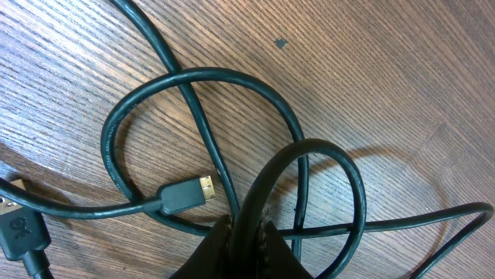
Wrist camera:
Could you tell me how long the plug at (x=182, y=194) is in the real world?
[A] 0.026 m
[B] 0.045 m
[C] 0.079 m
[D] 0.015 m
[A] 0.026 m
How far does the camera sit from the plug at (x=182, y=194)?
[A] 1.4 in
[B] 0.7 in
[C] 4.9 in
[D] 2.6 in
[C] 4.9 in
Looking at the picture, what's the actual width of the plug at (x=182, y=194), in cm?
1.4 cm.
